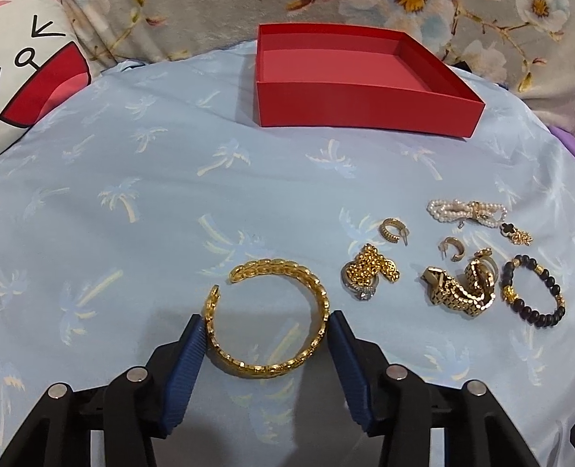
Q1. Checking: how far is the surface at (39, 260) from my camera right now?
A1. roughly 140mm

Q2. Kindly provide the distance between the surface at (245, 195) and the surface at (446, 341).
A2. roughly 151mm

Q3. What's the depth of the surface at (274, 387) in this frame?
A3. roughly 108mm

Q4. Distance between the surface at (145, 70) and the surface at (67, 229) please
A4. roughly 351mm

